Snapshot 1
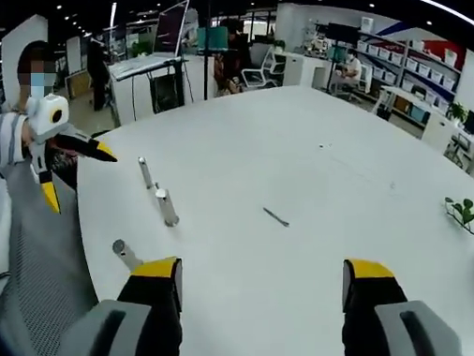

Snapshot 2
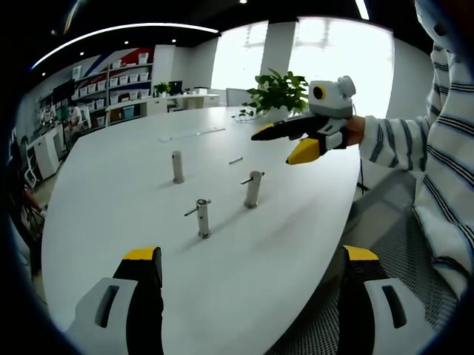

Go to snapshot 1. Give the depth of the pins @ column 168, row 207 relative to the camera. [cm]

27.3 centimetres

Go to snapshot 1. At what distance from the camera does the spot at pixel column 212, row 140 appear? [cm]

50.0 centimetres

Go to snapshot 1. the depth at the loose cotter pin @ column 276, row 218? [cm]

31.6 centimetres

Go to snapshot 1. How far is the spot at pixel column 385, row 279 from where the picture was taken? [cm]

7.0 centimetres

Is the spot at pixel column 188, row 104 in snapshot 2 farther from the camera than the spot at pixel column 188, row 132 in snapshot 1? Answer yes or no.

Yes

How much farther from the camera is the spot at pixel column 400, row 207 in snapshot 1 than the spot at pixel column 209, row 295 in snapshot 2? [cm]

18.5 centimetres

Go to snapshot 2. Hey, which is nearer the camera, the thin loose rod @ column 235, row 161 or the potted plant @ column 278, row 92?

The thin loose rod

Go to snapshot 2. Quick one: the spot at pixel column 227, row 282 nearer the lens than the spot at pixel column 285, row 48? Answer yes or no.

Yes

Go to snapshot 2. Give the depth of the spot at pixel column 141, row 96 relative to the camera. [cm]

339.9 centimetres

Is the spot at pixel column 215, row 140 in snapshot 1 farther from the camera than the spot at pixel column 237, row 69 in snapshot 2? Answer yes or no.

No

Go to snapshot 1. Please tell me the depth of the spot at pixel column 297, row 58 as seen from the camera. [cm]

290.2 centimetres

